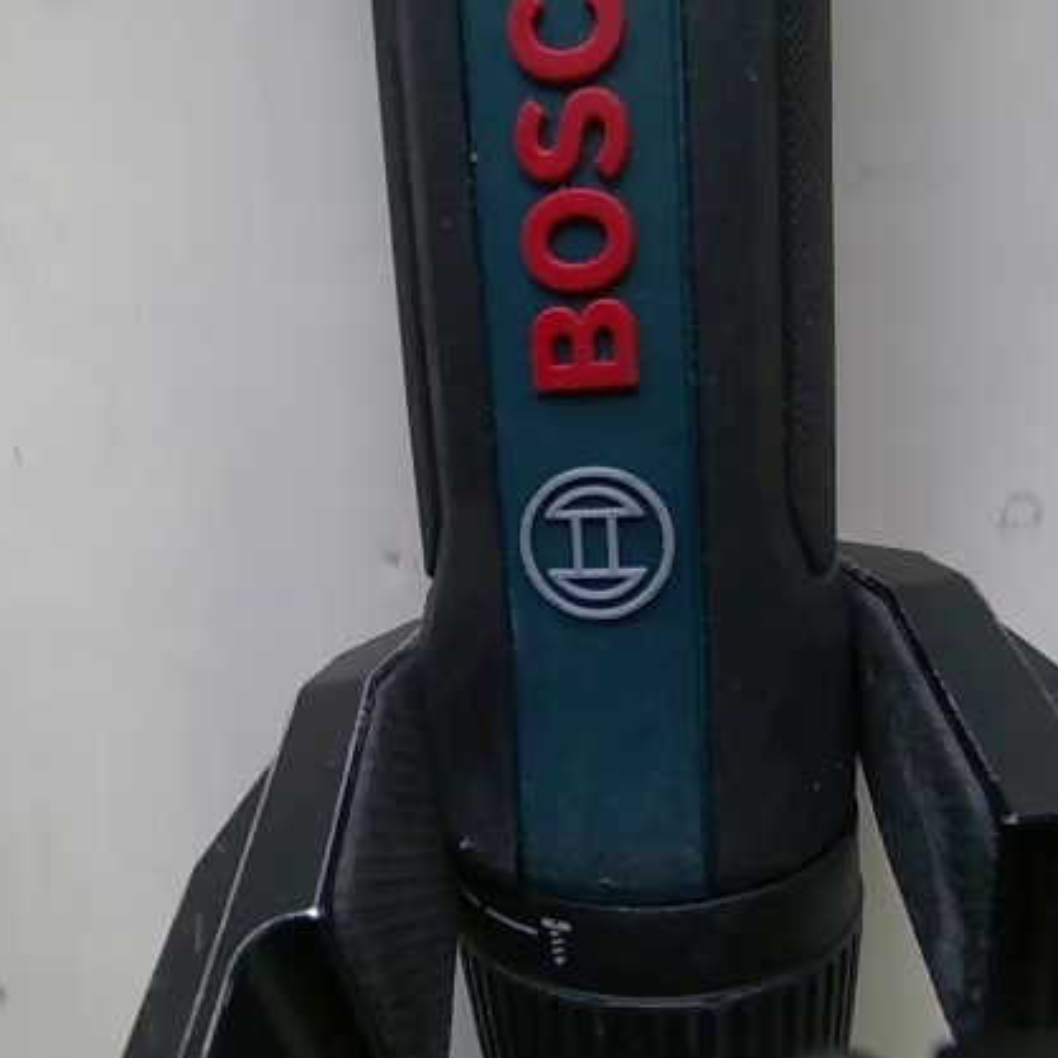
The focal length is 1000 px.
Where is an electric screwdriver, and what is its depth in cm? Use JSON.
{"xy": [605, 130], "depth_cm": 6.7}
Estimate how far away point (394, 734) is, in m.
0.08
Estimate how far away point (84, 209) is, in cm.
10.2
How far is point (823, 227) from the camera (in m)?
0.07
